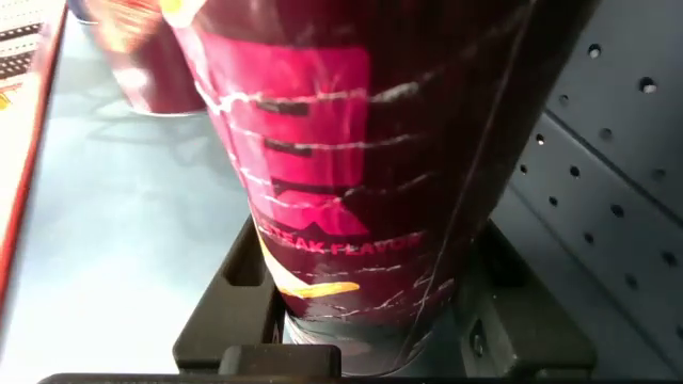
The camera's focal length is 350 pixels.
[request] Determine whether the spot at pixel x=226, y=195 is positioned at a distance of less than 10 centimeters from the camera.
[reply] no
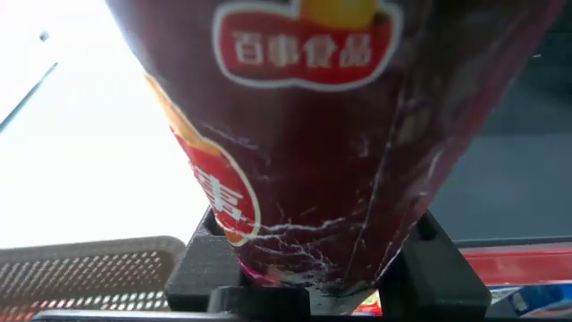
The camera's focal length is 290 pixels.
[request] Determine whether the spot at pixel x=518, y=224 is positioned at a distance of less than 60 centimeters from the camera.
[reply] yes
